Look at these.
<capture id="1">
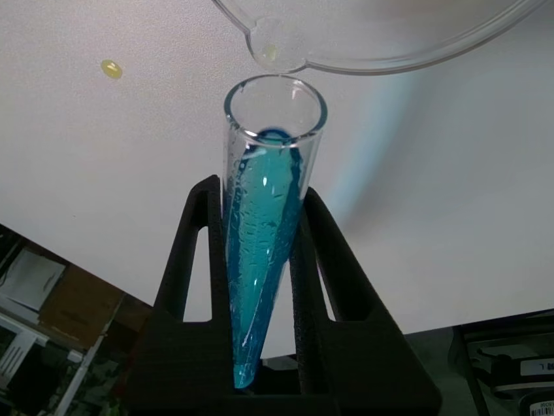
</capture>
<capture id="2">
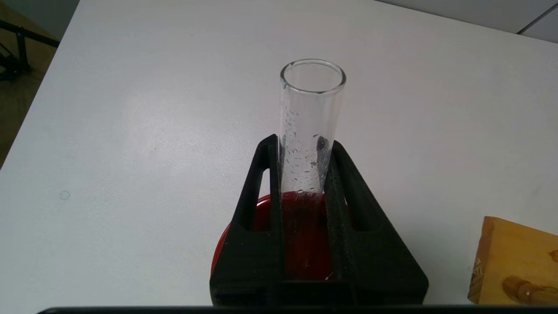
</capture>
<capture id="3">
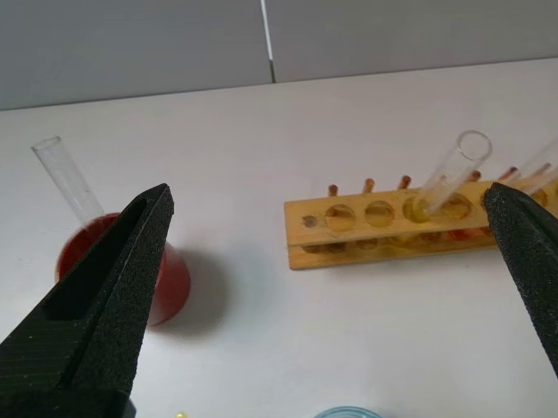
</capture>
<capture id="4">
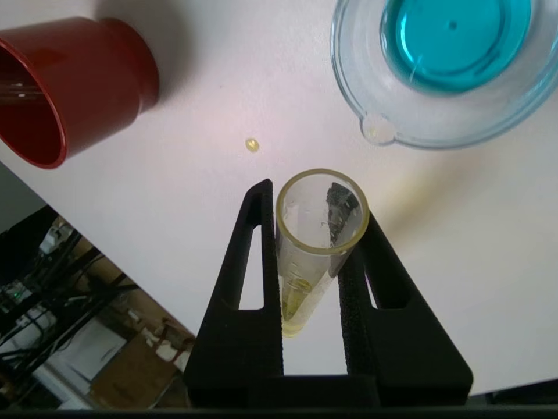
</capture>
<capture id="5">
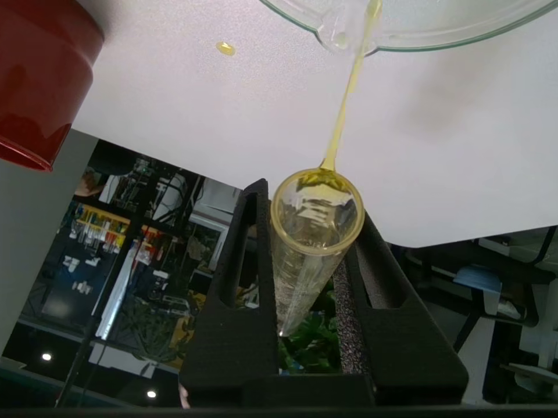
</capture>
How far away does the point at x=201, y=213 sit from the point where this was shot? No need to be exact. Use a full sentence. The camera is separated from the point at x=201, y=213 by 2.75 meters.
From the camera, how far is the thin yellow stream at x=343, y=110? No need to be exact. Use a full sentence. From where the picture was taken, the thin yellow stream at x=343, y=110 is about 0.22 meters away.
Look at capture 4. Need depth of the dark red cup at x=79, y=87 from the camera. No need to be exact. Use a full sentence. The dark red cup at x=79, y=87 has a depth from the camera of 0.21 meters.
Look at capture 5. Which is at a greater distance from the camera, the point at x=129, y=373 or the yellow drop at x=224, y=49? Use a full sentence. Of the point at x=129, y=373 and the yellow drop at x=224, y=49, the camera is farther from the point at x=129, y=373.
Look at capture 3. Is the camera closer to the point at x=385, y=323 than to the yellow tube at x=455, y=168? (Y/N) N.
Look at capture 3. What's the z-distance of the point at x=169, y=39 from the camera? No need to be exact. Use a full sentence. From where the picture was taken, the point at x=169, y=39 is about 0.40 meters away.
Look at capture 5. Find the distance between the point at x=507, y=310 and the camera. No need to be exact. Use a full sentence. The image puts the point at x=507, y=310 at a depth of 2.28 meters.
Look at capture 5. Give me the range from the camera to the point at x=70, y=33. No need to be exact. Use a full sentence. The camera sees the point at x=70, y=33 at a depth of 0.20 meters.
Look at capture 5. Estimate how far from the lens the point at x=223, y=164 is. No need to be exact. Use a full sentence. The camera is separated from the point at x=223, y=164 by 0.42 meters.
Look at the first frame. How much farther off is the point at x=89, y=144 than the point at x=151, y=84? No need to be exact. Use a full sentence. With the point at x=151, y=84 set to zero depth, the point at x=89, y=144 sits at 0.05 meters.
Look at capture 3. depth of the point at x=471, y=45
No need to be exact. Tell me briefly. The point at x=471, y=45 sits 0.43 meters from the camera.
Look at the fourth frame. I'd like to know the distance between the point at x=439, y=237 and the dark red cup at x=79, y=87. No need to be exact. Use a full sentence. The direct distance between the point at x=439, y=237 and the dark red cup at x=79, y=87 works out to 0.24 meters.
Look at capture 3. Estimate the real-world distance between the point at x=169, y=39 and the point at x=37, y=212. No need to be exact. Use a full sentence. The point at x=169, y=39 and the point at x=37, y=212 sit about 0.23 meters from each other.
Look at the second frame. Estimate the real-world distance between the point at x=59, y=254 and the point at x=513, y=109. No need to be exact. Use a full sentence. A string stretched from the point at x=59, y=254 to the point at x=513, y=109 would measure 0.39 meters.
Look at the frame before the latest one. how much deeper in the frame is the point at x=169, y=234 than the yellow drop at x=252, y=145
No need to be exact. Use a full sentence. The camera's distance to the point at x=169, y=234 is greater than its distance to the yellow drop at x=252, y=145 by 0.11 meters.
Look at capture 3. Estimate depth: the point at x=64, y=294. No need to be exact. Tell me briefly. The point at x=64, y=294 is at a depth of 0.08 meters.
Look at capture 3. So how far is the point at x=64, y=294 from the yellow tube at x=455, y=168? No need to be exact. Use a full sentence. distance from the point at x=64, y=294 to the yellow tube at x=455, y=168 is roughly 0.21 meters
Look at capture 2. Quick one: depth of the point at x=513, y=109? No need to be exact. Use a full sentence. The image puts the point at x=513, y=109 at a depth of 0.23 meters.
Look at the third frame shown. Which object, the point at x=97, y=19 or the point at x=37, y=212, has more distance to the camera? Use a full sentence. Measured from the camera, the farther of the point at x=97, y=19 and the point at x=37, y=212 is the point at x=37, y=212.
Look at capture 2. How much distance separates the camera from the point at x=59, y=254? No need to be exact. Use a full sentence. The distance from the camera to the point at x=59, y=254 comes out to 0.23 meters.
